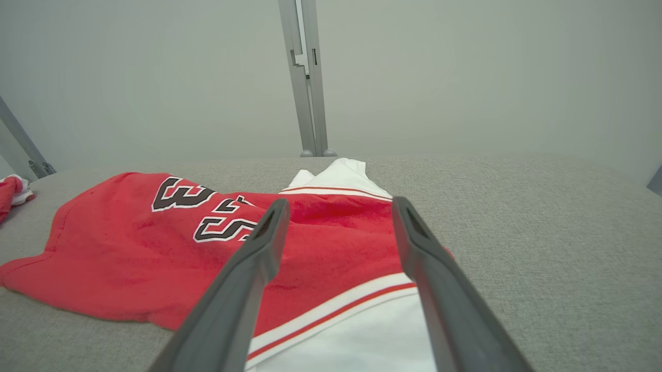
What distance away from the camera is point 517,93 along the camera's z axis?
1.927 feet

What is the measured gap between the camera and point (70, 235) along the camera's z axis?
0.268 m

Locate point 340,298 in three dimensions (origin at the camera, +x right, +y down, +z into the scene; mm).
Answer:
(7, 78, 174)

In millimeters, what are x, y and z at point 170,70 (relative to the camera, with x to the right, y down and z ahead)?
(-414, -298, 649)

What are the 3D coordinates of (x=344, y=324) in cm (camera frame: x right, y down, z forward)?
(0.9, 9.2, 16.8)

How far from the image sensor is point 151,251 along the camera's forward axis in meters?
0.243

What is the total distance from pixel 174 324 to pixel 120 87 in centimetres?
78.3

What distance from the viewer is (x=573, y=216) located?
26.4 centimetres

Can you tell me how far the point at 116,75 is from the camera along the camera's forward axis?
0.672 meters

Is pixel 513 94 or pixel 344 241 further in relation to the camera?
pixel 513 94

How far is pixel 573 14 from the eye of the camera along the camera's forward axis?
1.613 feet

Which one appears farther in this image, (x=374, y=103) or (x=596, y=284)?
(x=374, y=103)

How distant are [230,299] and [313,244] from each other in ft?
0.388

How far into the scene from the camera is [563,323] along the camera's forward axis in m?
0.177

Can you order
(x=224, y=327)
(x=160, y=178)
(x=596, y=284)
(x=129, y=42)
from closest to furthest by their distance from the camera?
(x=224, y=327) → (x=596, y=284) → (x=160, y=178) → (x=129, y=42)

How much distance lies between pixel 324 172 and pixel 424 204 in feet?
0.406

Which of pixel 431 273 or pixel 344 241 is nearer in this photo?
pixel 431 273

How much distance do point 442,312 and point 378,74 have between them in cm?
62.0

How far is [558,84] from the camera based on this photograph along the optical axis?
565mm

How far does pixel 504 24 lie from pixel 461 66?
110mm

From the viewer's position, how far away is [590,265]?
0.214 meters

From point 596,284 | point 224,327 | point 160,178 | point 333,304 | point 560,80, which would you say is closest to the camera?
point 224,327

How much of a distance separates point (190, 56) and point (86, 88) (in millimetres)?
362
